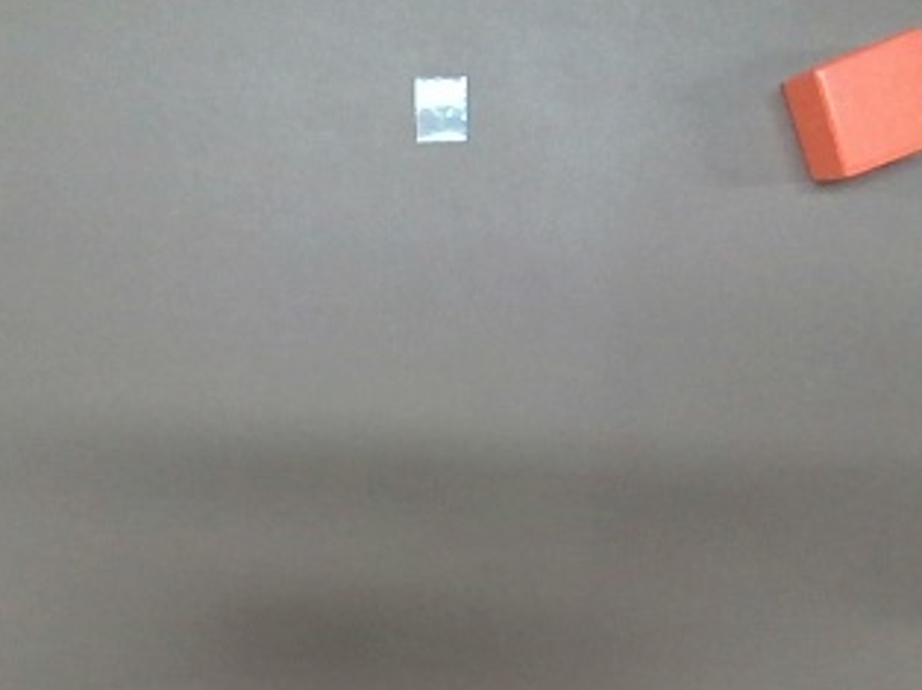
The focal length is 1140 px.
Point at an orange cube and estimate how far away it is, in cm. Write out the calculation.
Position in the image: (867, 107)
Edge pixels: (849, 52), (889, 163)
Span in the image = sqrt((889 - 849)**2 + (163 - 52)**2) = 118 px
Physical span ~ 5.1 cm
Distance from the camera = focal length * physical span / span in the image = 1140 * 5.1 / 118 = 49.3 cm
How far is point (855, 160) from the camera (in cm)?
49.6
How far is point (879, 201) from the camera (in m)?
0.544
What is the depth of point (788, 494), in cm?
57.3
